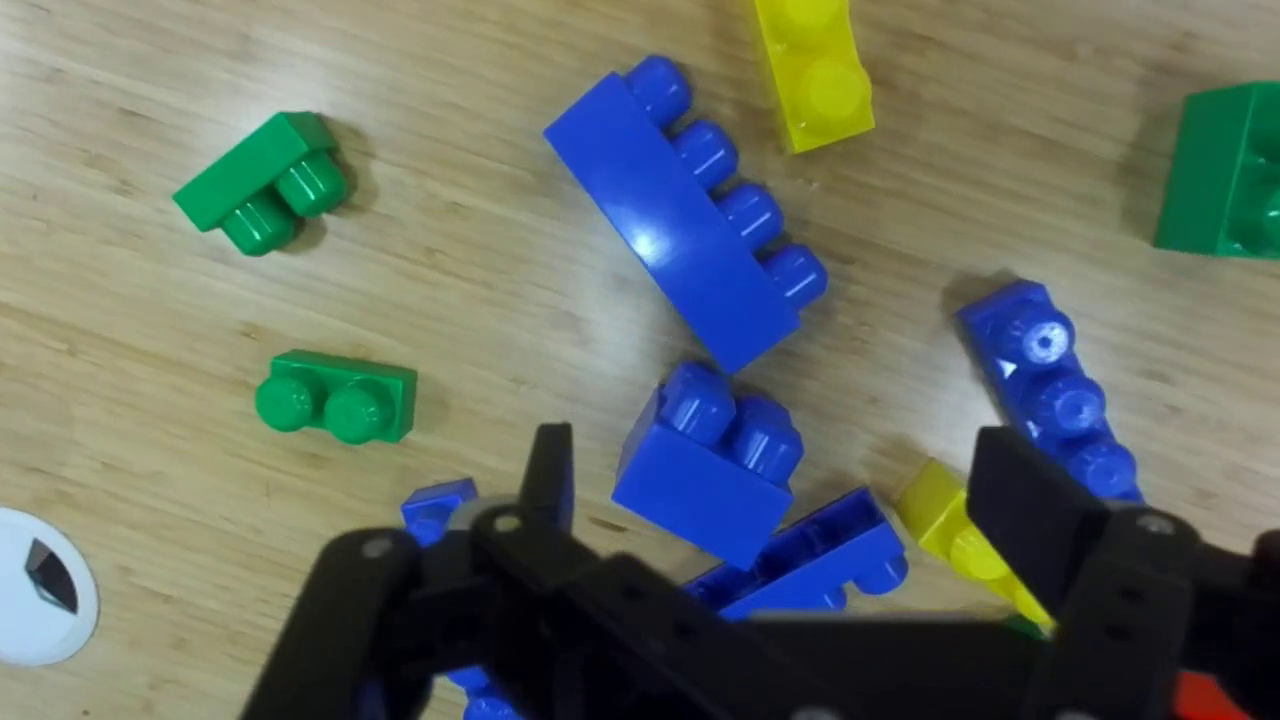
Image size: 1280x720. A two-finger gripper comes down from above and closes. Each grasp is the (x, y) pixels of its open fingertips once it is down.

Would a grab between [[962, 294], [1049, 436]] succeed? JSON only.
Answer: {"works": true}

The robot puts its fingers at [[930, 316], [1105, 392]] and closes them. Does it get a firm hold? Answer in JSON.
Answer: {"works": true}

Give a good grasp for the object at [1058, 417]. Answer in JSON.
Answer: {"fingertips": [[951, 383], [1093, 313]]}

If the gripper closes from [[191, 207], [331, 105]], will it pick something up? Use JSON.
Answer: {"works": true}

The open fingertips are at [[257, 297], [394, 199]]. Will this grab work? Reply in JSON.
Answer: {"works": false, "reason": "misses"}

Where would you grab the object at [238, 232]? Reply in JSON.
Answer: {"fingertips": [[241, 132], [324, 246]]}

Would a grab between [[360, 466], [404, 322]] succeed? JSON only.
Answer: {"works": true}

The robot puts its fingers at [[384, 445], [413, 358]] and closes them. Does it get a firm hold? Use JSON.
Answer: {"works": true}

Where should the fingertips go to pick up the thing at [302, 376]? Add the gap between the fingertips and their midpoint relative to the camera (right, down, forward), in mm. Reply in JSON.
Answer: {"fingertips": [[348, 453], [349, 326]], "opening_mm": 62, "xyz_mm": [-136, 13, 343]}

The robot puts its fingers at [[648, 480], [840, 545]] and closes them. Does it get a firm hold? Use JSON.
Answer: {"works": false, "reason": "finger_hits_object"}

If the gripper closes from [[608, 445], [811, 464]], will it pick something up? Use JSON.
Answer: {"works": true}

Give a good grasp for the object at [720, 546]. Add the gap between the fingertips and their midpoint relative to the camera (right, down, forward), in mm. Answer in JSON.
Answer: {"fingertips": [[622, 407], [799, 503]], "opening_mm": 85, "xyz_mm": [30, 38, 307]}

